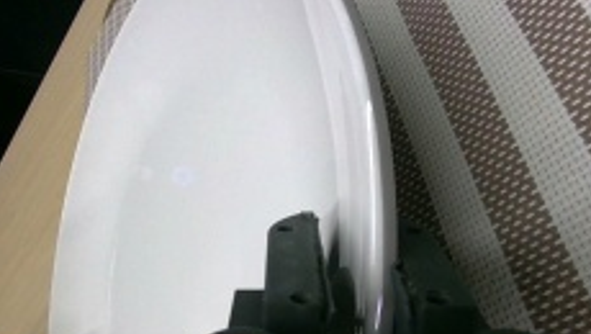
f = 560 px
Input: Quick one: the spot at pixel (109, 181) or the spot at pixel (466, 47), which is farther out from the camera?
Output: The spot at pixel (109, 181)
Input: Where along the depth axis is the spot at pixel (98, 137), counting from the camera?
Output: About 23.9 cm
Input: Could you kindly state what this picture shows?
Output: The picture shows dark gripper fingers at the rim of a white dish resting on a striped woven mat.
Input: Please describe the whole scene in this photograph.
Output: A smooth white dish with a raised rim is seen at close range, with dark gripper fingers positioned at its edge. Beneath it lies a woven mat with brown and pale stripes. A light wood-coloured surface is visible on the left, with a very dark area in the upper left corner.
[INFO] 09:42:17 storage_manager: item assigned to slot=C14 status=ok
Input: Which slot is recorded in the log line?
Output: Slot C14.
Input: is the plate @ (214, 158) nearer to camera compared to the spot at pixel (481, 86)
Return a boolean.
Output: False
